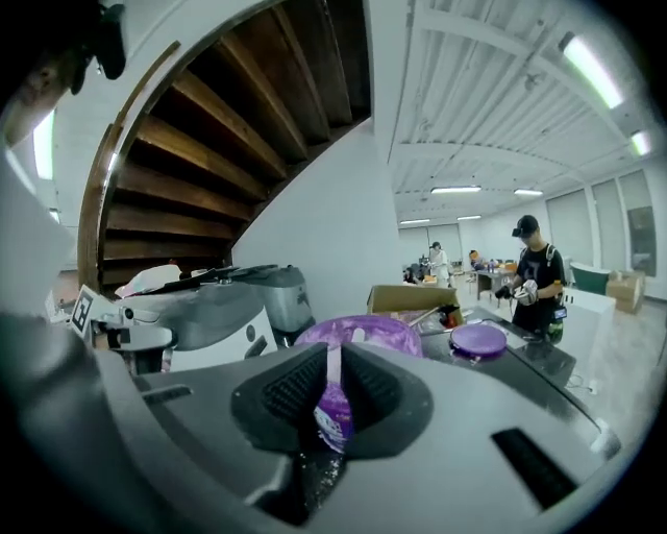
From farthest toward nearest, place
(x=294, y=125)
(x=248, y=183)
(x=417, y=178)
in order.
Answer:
(x=417, y=178) > (x=248, y=183) > (x=294, y=125)

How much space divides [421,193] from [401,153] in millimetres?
1662

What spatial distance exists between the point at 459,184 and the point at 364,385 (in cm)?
397.4

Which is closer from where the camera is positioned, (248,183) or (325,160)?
(248,183)

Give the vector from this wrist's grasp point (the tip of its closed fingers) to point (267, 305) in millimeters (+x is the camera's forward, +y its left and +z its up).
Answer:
(813, 403, -198)

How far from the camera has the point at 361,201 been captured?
1340 mm

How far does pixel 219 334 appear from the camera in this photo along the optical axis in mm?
317

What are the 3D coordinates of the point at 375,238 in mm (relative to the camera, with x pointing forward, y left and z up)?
(1361, -376, 234)

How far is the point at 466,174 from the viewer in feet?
7.525

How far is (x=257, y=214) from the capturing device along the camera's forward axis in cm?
144.9

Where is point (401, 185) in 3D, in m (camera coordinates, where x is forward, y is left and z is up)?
(2.969, -1.445, 1.681)

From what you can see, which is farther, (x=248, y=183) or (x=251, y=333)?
(x=248, y=183)

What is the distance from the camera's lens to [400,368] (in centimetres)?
6.6

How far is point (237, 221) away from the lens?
1.410 metres

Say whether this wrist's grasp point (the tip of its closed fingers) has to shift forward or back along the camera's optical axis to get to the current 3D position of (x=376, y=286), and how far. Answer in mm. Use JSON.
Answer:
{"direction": "forward", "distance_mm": 773}

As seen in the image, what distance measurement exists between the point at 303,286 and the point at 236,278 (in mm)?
491

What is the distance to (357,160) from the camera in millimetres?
1303

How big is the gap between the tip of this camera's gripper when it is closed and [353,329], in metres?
0.179

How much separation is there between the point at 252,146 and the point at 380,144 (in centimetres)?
137.4

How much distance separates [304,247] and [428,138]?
217.0 centimetres

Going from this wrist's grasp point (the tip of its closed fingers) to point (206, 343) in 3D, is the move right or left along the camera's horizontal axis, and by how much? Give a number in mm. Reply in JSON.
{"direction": "left", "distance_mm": 281}

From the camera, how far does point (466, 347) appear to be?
30.0 centimetres

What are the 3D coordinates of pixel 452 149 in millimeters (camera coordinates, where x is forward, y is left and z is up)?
(1660, -1746, 1682)

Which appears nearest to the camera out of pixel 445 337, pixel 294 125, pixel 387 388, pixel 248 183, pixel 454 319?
pixel 387 388

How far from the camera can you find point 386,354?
0.084 metres

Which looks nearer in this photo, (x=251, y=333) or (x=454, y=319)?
(x=251, y=333)

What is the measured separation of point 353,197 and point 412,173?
205.0 centimetres
